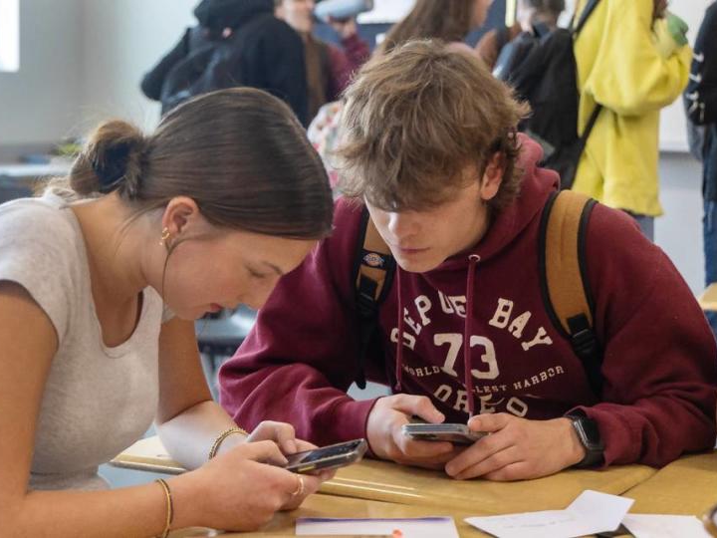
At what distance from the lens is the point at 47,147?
7.49m

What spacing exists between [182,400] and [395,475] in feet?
1.24

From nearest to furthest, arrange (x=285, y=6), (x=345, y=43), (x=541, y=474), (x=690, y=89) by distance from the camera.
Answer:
1. (x=541, y=474)
2. (x=690, y=89)
3. (x=285, y=6)
4. (x=345, y=43)

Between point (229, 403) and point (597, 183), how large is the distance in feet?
7.48

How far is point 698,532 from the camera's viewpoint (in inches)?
58.5

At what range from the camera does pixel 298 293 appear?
2050 mm

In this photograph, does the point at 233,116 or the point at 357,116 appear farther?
the point at 357,116

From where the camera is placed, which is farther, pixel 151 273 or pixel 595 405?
pixel 595 405

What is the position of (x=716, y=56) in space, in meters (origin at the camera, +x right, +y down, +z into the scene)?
(1.19, -0.71, 3.94)

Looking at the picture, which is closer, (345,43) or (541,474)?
(541,474)

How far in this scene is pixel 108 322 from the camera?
1.63 m

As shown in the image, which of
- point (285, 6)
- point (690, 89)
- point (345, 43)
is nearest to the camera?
point (690, 89)

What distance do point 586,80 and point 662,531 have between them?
2685 millimetres

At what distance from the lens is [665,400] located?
1.86 meters

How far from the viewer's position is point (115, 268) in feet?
5.24

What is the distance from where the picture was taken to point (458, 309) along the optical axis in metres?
1.94

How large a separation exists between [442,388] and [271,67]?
2848 millimetres

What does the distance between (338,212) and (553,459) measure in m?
0.57

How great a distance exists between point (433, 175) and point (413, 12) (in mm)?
2332

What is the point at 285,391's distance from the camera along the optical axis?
1996 mm

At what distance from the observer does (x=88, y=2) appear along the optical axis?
7631 millimetres

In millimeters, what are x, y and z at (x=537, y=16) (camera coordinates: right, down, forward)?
(618, -873, 4112)

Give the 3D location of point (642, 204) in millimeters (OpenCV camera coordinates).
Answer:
(962, -217, 4018)
